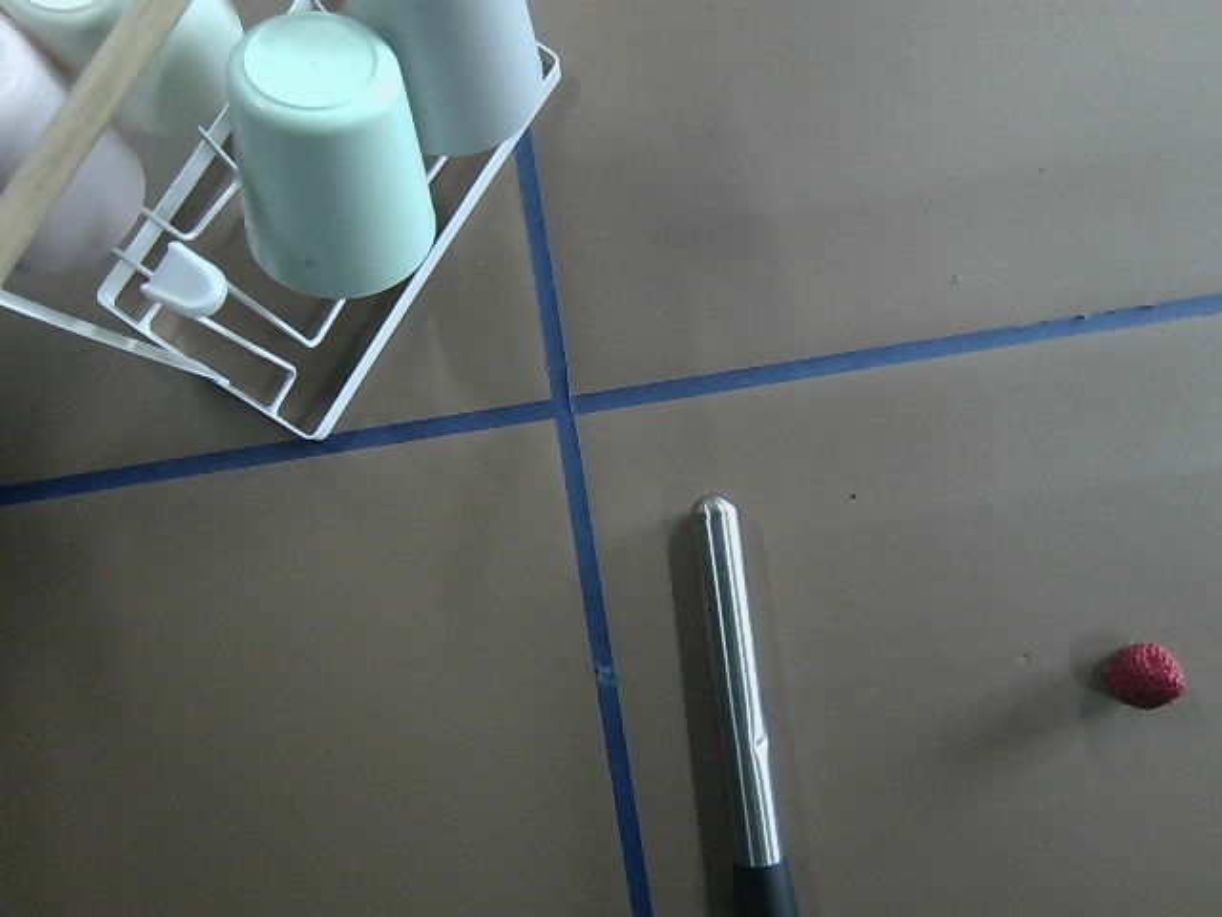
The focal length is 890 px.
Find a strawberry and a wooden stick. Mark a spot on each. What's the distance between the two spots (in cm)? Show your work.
Strawberry: at (1142, 673), depth ~ 40.9 cm
Wooden stick: at (100, 90), depth ~ 28.9 cm
Offset in the image plane ~ 46.7 cm
Depth offset = 40.9 - 28.9 = 12.0 cm
Total distance = sqrt(offset in the image plane**2 + depth offset**2) = sqrt(46.7**2 + 12.0**2) = 48.2 cm
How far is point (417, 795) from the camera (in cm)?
43.1
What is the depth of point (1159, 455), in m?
0.440
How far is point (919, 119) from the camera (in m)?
0.450
